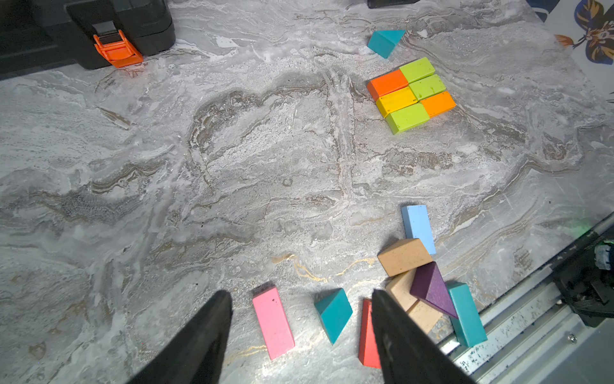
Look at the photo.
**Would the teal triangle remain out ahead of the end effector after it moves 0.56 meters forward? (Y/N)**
N

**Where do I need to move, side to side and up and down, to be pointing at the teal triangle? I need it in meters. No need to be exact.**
0.14 meters to the right / 0.12 meters up

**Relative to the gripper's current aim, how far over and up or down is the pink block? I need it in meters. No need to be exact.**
0.03 meters to the left / 0.15 meters down

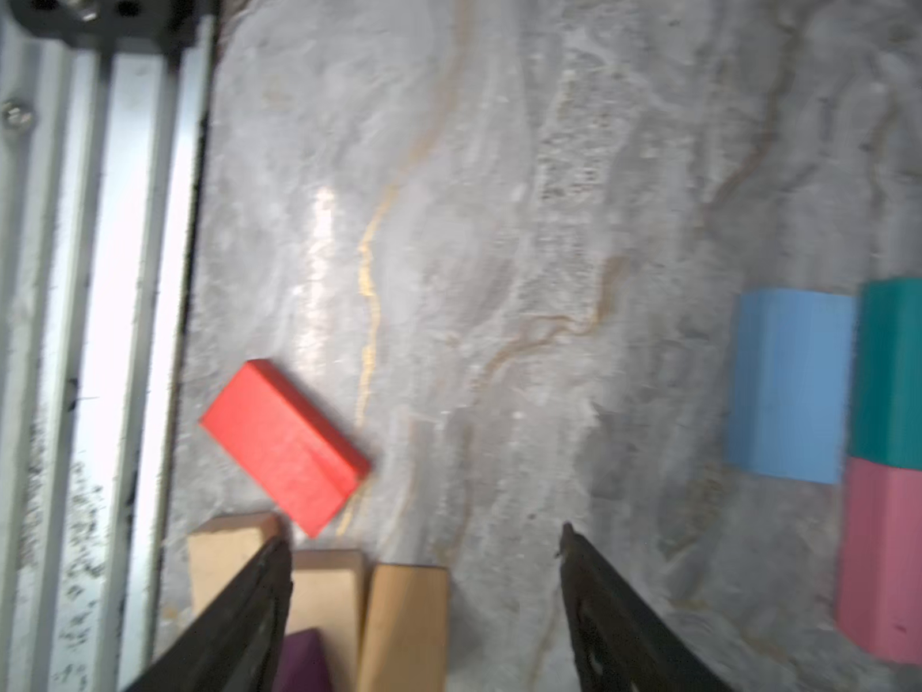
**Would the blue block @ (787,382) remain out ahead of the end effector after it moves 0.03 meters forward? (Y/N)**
Y

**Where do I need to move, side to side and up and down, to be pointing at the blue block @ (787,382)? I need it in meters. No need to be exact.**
0.12 meters to the right / 0.02 meters up

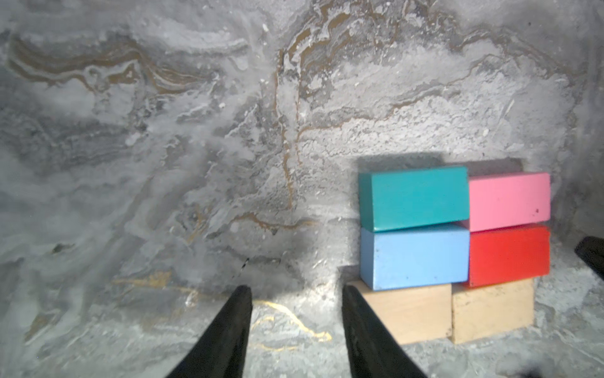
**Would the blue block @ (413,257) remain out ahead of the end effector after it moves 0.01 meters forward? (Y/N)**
Y

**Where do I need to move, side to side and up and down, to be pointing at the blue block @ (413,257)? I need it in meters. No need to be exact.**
0.06 meters to the right / 0.00 meters up

